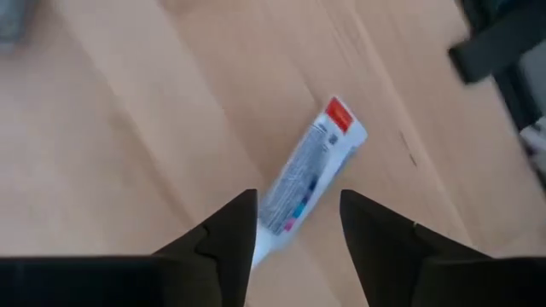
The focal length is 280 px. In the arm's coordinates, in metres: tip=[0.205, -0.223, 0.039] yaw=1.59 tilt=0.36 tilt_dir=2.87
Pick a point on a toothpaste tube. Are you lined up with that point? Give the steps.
Toothpaste tube: at (311, 174)
Going straight down, the gripper lands at: (288, 193)
Error right in the image ≈ 0.013 m
Error up in the image ≈ 0.009 m
Image right, in the arm's axes = (cos(yaw), sin(yaw)) = (cos(1.59), sin(1.59)) = (-0.019, 1.000)
Image up, in the arm's axes = (-sin(yaw), cos(yaw)) = (-1.000, -0.019)
Move = error right × image right + error up × image up = 0.013 × (-0.019, 1.000) + 0.009 × (-1.000, -0.019) = (-0.009, 0.013) m
New position = tip + move = (0.205, -0.223) + (-0.009, 0.013) = (0.196, -0.210) m
Distance to move = √((-0.009)² + 0.013²) = 0.016 m
Lined up (within 0.02 m)? 0.016 < 0.02, so yes
